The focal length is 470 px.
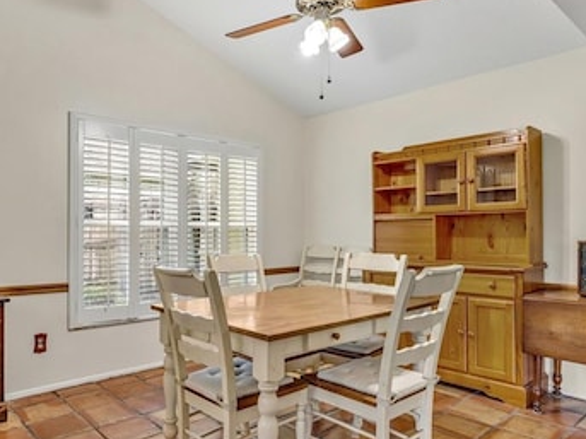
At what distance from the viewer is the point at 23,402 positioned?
2997mm

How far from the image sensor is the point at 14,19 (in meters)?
3.11

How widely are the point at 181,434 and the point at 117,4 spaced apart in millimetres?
3250

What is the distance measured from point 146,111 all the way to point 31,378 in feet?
7.29

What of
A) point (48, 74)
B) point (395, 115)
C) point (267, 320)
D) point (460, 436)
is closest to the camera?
point (267, 320)

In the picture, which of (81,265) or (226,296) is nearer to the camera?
(226,296)

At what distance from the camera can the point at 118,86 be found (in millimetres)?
3653

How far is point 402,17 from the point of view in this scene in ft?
11.2

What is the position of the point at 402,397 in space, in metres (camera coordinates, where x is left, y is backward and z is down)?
(-0.47, -2.11, 0.79)

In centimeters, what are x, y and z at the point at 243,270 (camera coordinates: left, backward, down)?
(35, -311, 35)

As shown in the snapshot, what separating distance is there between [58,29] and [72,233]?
4.91ft

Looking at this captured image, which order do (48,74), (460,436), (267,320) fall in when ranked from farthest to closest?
1. (48,74)
2. (460,436)
3. (267,320)

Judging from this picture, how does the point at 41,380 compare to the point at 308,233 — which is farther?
the point at 308,233

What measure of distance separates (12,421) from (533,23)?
4.16 metres

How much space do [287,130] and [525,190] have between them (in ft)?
7.93

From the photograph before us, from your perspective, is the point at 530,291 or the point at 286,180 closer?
the point at 530,291

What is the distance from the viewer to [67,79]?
336cm

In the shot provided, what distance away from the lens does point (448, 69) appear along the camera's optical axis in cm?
389

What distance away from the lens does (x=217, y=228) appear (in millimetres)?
4291

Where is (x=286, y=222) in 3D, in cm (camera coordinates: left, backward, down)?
(10, -496, 4)

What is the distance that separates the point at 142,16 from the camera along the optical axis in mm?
3828

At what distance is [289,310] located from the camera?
2.31 metres

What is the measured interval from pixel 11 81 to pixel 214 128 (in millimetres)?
1722
